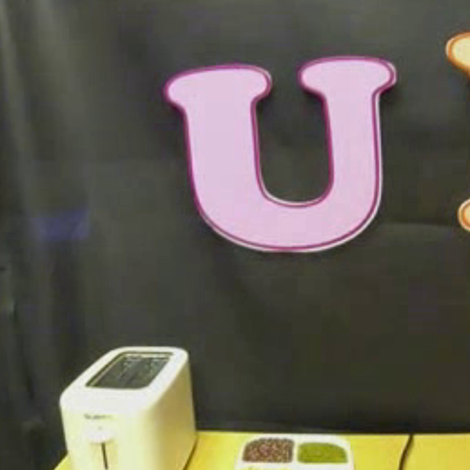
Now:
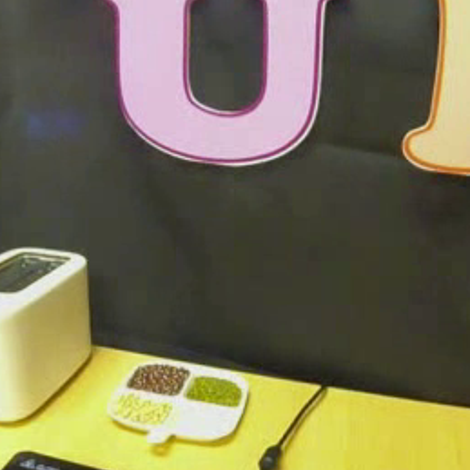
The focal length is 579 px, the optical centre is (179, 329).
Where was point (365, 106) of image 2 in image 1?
[421, 184]
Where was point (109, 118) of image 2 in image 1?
[185, 217]
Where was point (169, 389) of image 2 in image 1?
[282, 457]
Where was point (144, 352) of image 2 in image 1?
[242, 431]
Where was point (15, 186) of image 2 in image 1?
[99, 289]
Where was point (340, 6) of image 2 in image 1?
[390, 96]
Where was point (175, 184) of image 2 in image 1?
[256, 273]
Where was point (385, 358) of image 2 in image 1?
[462, 400]
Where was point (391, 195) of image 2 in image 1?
[449, 258]
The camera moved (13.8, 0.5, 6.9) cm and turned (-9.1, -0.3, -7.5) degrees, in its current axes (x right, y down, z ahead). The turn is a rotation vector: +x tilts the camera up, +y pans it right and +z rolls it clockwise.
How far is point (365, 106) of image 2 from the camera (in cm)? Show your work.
Same point in image 1: (421, 184)
Lens distortion: too large to triangulate
Estimated depth ≈ 56.9 cm
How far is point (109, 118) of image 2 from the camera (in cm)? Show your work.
Same point in image 1: (185, 217)
Lens distortion: too large to triangulate
Estimated depth ≈ 69.4 cm
